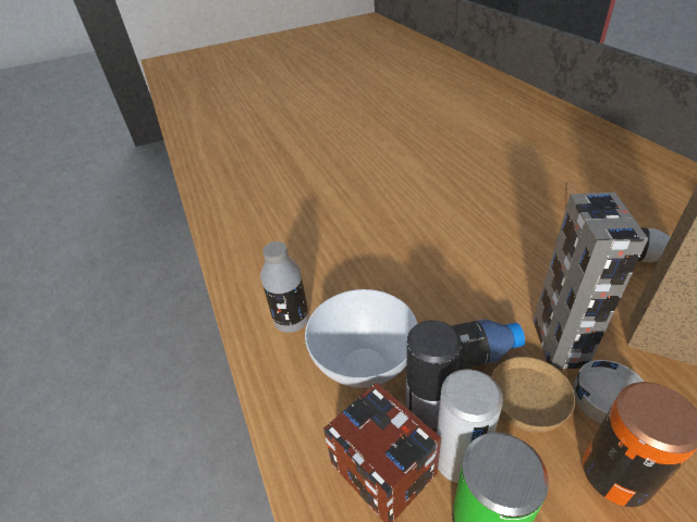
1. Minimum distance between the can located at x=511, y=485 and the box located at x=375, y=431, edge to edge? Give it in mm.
31 mm
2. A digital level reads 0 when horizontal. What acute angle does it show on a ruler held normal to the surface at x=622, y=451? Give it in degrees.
0°
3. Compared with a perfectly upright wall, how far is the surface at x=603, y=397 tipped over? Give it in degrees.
90°
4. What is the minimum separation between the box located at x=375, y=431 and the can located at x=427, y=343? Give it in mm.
25 mm
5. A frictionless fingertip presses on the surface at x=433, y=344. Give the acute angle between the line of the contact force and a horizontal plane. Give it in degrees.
90°
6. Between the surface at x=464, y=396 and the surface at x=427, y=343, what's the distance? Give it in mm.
65 mm
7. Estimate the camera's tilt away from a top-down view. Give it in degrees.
48°
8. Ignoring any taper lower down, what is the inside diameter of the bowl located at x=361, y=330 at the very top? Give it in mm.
132 mm
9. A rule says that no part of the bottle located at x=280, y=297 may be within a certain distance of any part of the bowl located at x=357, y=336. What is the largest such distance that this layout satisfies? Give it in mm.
43 mm
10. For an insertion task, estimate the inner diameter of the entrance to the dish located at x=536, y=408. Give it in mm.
90 mm
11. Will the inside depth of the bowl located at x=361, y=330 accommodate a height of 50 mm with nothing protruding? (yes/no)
yes
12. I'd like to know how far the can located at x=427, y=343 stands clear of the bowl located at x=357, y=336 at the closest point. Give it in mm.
5 mm
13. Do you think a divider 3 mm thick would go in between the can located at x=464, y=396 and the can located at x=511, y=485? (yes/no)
yes
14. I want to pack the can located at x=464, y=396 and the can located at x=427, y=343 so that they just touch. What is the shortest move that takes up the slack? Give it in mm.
13 mm
